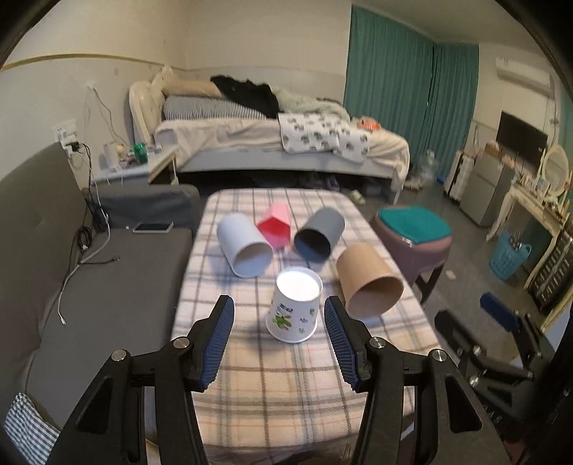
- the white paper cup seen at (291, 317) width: 2.2 inches
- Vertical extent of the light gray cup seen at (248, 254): 2.7 inches
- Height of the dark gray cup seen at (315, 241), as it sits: 2.7 inches
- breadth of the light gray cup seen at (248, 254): 2.6 inches
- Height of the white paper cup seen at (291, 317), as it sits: 3.2 inches
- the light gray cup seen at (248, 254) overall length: 4.6 inches
